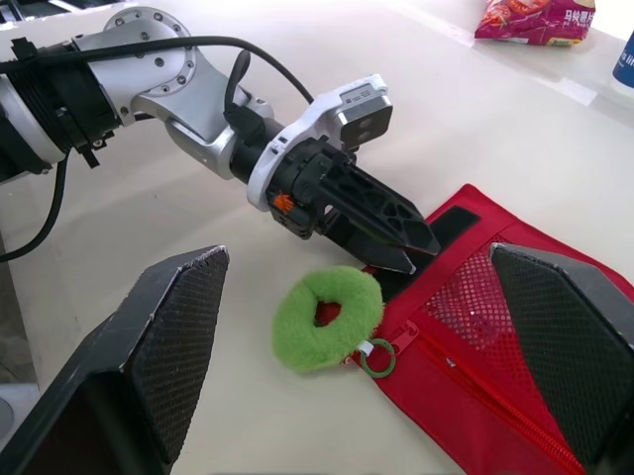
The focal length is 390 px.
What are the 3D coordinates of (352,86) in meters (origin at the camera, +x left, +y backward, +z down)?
(-0.024, -0.256, -0.101)

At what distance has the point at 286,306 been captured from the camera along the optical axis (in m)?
0.253

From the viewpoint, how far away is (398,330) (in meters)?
0.252

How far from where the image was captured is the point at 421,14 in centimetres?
54.4

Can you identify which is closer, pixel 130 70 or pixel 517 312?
pixel 517 312

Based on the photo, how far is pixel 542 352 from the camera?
0.261 ft

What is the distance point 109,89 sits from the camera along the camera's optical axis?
0.239m

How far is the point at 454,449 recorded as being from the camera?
0.215 metres

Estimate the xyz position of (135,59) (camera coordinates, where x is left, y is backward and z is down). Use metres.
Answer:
(0.114, -0.241, -0.112)

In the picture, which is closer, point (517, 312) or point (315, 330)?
point (517, 312)

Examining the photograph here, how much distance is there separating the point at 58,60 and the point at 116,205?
0.136 meters

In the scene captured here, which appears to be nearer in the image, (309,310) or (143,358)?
(143,358)

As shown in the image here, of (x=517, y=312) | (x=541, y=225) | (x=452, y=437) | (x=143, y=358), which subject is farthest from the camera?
(x=541, y=225)

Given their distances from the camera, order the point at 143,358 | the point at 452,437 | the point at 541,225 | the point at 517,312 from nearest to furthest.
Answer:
the point at 143,358 → the point at 517,312 → the point at 452,437 → the point at 541,225

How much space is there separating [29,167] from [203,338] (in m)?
0.234

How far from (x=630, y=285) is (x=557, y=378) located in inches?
10.21

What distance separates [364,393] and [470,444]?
0.213 feet

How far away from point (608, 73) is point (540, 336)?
50.3cm

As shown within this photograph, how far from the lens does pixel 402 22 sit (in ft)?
1.752

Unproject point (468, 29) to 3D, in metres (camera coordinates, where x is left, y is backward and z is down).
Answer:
(-0.202, -0.510, -0.279)

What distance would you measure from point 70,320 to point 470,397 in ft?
0.890

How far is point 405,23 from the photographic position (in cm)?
53.2

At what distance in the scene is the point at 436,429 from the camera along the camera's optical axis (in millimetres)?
221
